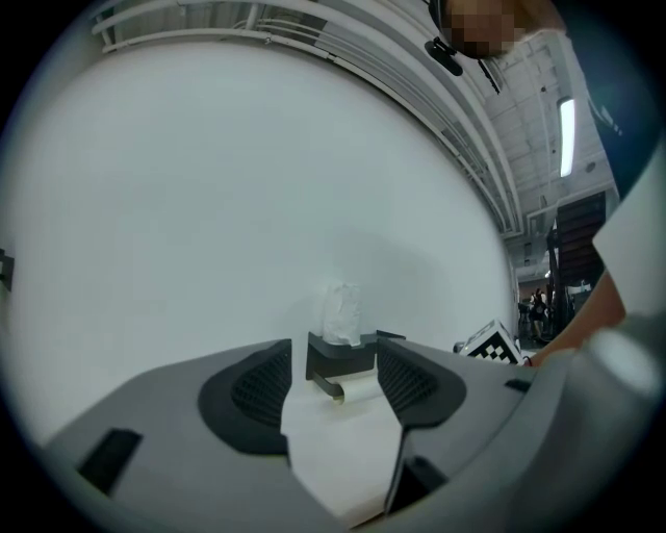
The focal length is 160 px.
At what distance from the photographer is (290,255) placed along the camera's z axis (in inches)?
11.61

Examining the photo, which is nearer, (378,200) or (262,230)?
(262,230)

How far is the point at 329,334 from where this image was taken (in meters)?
0.246

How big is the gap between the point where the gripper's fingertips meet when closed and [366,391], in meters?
0.196

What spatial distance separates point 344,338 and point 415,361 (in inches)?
7.53

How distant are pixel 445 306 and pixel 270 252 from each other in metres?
0.642

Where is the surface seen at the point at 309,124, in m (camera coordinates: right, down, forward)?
(-0.073, -0.437, 0.386)

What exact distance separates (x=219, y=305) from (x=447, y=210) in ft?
3.363

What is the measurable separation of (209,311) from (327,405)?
0.295m

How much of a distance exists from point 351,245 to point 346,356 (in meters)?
0.240

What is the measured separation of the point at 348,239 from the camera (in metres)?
0.364

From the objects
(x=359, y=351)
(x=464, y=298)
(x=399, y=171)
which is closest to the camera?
(x=359, y=351)

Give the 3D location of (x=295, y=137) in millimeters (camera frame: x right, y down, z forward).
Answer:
(-104, -346, 351)

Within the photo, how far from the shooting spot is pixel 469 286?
0.699m

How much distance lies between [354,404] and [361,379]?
14.4cm

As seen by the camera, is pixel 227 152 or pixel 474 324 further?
pixel 474 324

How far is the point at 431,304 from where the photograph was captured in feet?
1.576

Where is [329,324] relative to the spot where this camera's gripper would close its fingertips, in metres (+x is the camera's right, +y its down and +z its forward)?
(-0.015, 0.046, 0.142)

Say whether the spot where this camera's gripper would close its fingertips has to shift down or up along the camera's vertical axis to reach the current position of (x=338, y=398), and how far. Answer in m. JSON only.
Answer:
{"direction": "down", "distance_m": 0.161}

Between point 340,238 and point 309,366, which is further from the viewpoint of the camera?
point 340,238

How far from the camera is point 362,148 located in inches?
18.59

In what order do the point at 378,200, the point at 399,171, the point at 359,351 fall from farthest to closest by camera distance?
the point at 399,171, the point at 378,200, the point at 359,351

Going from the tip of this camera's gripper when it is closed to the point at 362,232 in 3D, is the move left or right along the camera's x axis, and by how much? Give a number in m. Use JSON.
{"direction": "right", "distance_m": 0.067}

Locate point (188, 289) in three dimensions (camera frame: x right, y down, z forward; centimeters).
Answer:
(-23.7, 4.1, 20.2)

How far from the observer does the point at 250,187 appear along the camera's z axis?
27.8 cm

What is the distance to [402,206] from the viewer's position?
19.64 inches

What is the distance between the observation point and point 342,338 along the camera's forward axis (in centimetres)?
23.5
